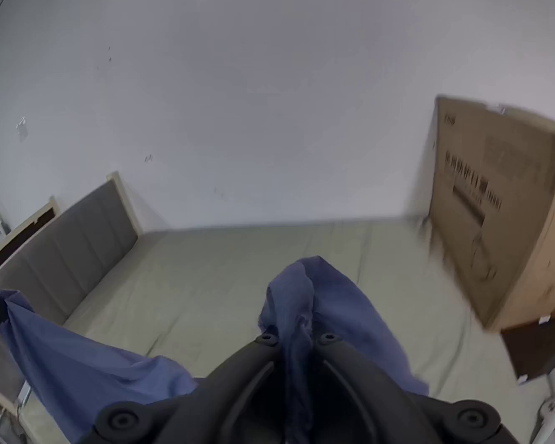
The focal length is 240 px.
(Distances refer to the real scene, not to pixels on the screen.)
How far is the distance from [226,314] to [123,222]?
864mm

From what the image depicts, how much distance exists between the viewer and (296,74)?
73.7 centimetres

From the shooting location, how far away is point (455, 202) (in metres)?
0.64

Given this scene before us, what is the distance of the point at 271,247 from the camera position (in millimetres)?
900

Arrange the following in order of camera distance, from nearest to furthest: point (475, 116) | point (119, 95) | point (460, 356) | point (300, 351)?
point (300, 351), point (460, 356), point (475, 116), point (119, 95)

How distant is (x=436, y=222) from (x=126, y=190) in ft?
5.01

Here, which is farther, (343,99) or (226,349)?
(343,99)

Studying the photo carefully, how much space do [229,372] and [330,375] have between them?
0.113 feet

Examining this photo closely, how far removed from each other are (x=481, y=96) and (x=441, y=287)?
74.0 cm

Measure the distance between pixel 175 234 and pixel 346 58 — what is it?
108.7cm

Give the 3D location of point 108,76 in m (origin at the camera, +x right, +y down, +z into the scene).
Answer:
(-0.835, -0.708, 0.831)

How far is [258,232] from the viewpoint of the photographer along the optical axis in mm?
1021

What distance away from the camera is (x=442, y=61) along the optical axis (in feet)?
1.90

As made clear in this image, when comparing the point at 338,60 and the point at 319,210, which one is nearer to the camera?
the point at 338,60

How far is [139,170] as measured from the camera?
3.532 ft

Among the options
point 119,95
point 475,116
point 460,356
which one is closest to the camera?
point 460,356

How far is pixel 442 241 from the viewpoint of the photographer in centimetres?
73.9

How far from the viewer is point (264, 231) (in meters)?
1.02

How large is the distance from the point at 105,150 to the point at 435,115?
1.57m

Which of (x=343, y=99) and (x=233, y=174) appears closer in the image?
(x=343, y=99)

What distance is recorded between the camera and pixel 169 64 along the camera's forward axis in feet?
2.56

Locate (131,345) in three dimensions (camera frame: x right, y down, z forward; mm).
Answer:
(-455, 372, 583)

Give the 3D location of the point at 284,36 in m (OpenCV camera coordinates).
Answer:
(0.014, -0.649, 0.669)
